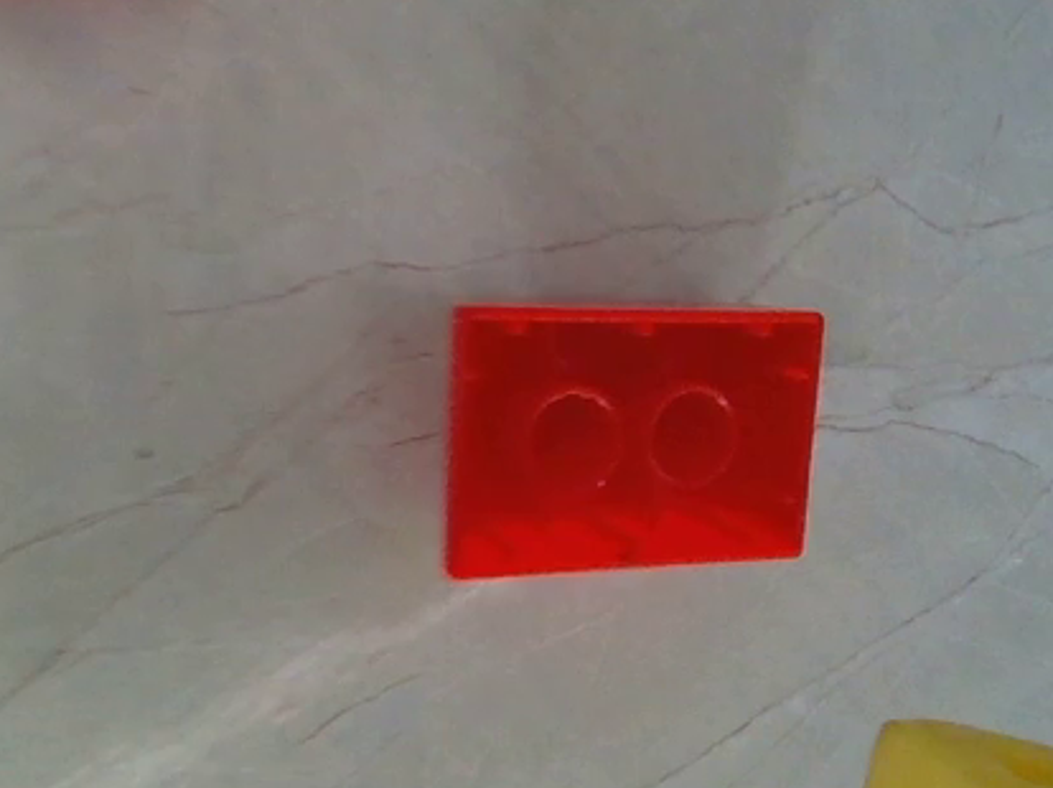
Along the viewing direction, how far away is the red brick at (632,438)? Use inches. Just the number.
4.8
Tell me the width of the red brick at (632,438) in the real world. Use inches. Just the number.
1.2
